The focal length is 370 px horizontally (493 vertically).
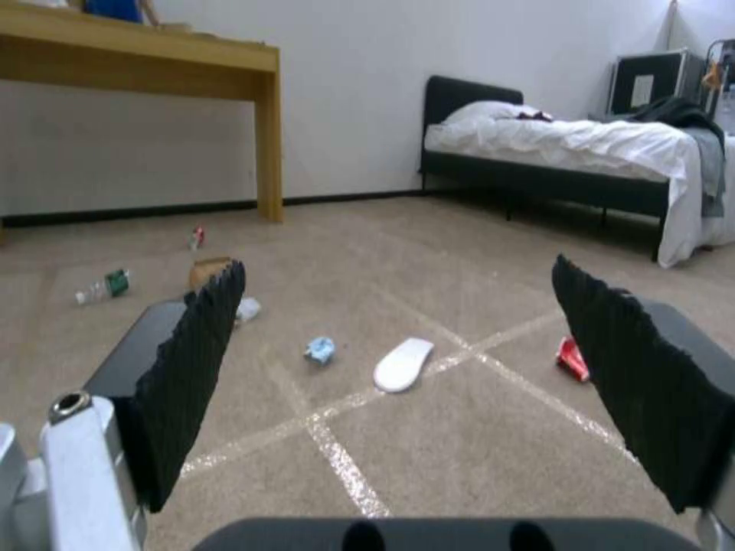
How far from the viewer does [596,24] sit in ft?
15.48

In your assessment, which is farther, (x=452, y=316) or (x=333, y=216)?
(x=333, y=216)

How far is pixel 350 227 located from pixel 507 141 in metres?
1.29

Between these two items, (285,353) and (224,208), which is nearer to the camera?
(285,353)

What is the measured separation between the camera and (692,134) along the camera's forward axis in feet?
6.62

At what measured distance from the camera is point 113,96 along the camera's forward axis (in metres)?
2.15

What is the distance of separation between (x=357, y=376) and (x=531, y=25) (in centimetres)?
418.5

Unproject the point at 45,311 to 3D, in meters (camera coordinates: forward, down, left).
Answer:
(1.208, 0.088, 1.055)

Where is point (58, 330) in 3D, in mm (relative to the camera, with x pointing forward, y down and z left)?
(1108, 124, 929)

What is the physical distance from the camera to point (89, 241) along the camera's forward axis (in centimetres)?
185.9

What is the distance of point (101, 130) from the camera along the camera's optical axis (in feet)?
7.04

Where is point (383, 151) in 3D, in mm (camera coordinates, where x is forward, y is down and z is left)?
(3220, -800, -127)

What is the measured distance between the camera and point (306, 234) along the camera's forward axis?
2.18 meters

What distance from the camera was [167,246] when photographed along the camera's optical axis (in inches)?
72.94

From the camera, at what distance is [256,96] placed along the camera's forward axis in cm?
245.4

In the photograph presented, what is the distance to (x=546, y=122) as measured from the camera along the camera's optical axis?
2581mm

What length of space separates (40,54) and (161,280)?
116.1 centimetres

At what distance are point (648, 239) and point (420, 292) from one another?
1.86 metres

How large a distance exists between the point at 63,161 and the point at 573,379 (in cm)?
259.5

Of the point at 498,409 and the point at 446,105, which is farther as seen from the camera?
the point at 446,105

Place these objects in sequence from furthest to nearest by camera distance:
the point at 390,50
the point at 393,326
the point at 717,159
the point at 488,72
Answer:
1. the point at 488,72
2. the point at 390,50
3. the point at 717,159
4. the point at 393,326

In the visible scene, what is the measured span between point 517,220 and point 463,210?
0.44m

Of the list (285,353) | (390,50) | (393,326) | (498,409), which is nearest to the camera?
(498,409)
